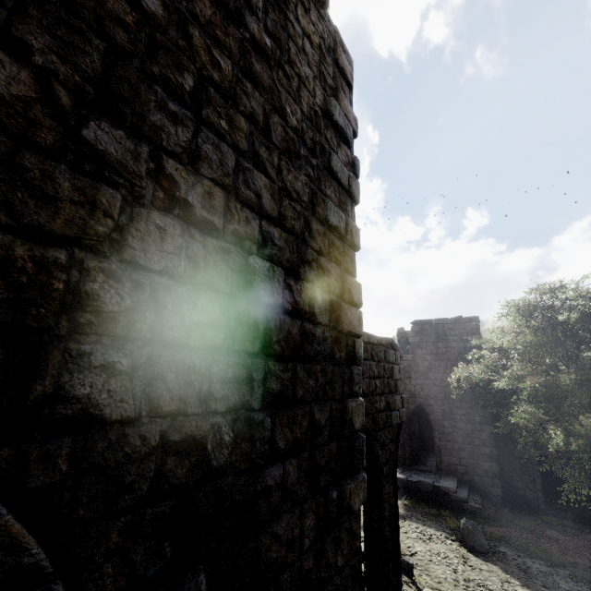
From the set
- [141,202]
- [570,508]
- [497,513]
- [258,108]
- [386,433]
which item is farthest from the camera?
[570,508]

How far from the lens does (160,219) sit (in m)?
1.83

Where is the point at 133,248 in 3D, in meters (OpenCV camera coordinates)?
(-0.92, -0.26, 1.68)

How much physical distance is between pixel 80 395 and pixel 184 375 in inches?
21.8

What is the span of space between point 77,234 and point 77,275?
8.2 inches

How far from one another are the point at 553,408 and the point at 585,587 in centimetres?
599

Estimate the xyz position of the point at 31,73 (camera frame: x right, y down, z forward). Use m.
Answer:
(-1.23, -1.04, 1.38)

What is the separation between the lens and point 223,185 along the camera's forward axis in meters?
2.32

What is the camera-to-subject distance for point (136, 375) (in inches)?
63.2

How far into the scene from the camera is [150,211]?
179 cm

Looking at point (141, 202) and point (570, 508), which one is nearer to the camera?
point (141, 202)

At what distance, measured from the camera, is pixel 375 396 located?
733 cm

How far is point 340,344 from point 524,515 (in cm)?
2056

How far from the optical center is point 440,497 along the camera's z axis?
643 inches

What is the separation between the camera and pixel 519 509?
16.6 meters

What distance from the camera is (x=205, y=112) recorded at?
2254mm

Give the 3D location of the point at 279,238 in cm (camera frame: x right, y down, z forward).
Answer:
(-16, -55, 285)

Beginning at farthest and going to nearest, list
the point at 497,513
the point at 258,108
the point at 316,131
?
the point at 497,513 > the point at 316,131 > the point at 258,108

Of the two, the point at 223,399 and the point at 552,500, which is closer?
the point at 223,399

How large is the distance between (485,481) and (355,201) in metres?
20.5

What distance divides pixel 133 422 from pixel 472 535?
50.5 ft

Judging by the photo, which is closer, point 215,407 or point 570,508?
point 215,407

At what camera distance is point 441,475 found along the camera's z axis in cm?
1825
